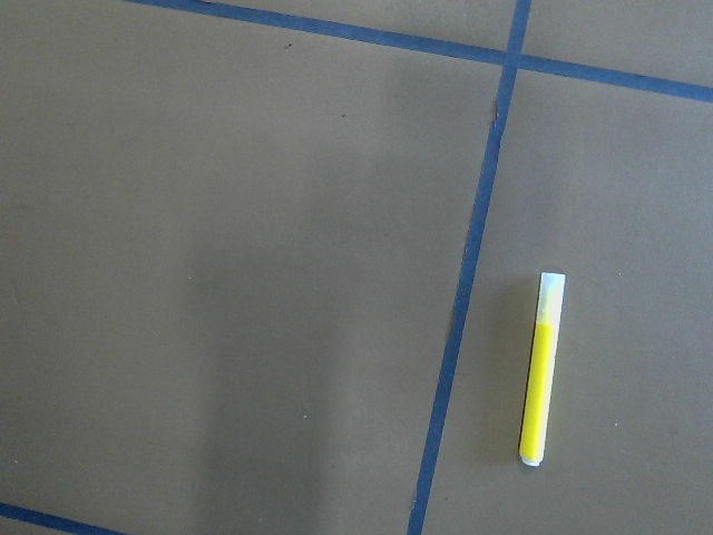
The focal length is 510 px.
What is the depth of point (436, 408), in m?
0.365
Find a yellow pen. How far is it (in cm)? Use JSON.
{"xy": [546, 337], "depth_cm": 35.1}
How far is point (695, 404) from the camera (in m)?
0.354
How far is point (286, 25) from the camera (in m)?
0.374
